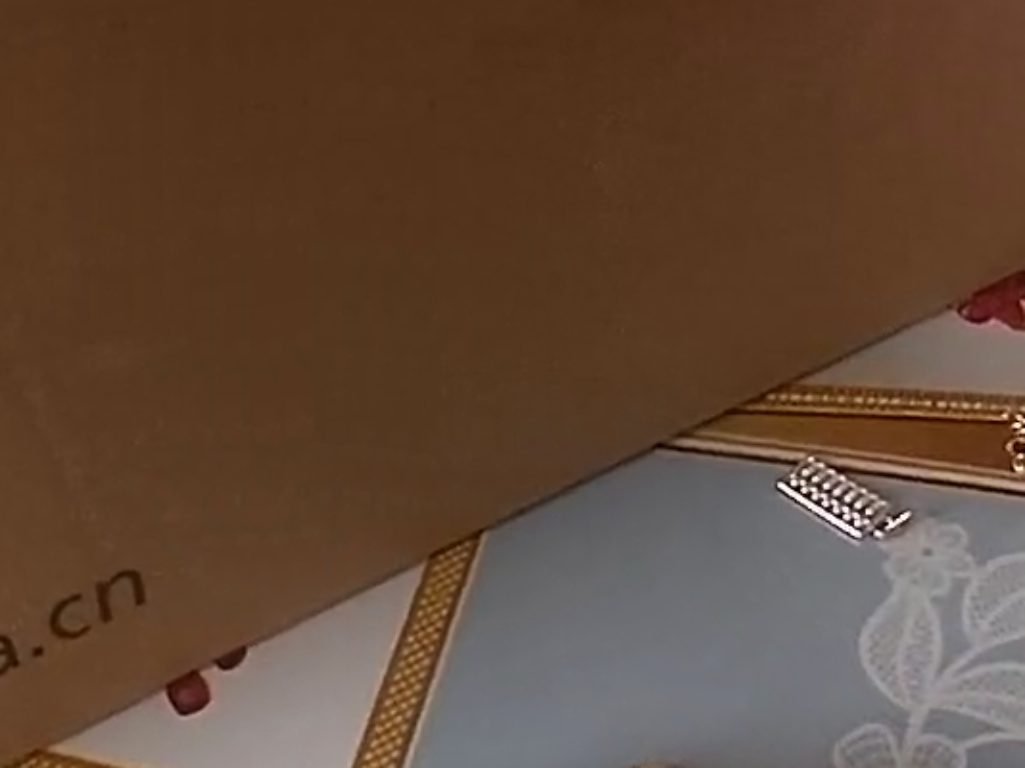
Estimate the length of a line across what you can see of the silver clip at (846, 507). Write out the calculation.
Physical span ≈ 1.8 cm
Edge pixels: (785, 472), (893, 534)
Span in pixels = √((893 - 785)² + (534 - 472)²) = 125 px
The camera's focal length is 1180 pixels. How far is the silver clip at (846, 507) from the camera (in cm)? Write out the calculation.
Distance = focal length · physical span / span in pixels = 1180 · 1.8 / 125 = 17.0 cm
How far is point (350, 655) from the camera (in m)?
0.146
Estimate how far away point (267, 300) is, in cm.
11.1
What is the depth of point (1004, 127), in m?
0.157
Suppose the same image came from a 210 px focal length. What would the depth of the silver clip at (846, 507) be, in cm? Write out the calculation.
Distance = focal length · physical span / span in pixels = 210 · 1.8 / 125 = 3.0 cm
